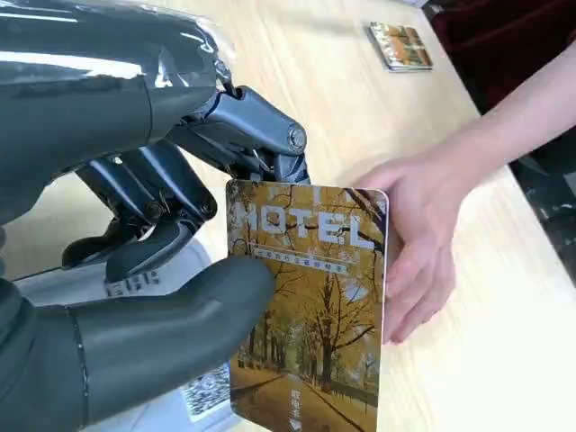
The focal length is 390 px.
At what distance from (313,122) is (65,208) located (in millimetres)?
195

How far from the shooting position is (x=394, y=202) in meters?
0.296

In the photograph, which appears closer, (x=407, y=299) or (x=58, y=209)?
(x=58, y=209)

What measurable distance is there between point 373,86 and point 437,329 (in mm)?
229

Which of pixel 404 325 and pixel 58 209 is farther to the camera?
pixel 404 325

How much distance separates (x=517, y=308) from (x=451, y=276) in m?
0.130

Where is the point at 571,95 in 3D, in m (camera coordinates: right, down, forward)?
(0.253, -0.107, 0.351)

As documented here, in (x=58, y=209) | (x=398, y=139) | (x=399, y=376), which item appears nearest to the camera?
(x=58, y=209)

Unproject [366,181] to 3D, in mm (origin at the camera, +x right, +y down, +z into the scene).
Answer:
(60, -27, 301)

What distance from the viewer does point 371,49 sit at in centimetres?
39.6

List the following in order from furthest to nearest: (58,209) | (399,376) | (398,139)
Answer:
(398,139)
(399,376)
(58,209)

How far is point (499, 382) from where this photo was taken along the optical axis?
0.323 metres

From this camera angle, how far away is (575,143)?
621mm

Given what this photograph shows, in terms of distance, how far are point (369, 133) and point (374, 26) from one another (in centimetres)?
13.7

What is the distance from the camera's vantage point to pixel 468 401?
295 millimetres

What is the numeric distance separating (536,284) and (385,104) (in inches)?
9.64

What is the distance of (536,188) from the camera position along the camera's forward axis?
7.826 ft

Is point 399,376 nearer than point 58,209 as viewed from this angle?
No

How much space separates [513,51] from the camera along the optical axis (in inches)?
21.66

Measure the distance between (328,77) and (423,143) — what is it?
4.73 inches

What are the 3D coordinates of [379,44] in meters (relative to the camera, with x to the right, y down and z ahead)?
(0.093, -0.176, 0.398)

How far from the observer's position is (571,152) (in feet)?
2.065

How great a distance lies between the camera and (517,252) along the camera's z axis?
1.349 ft
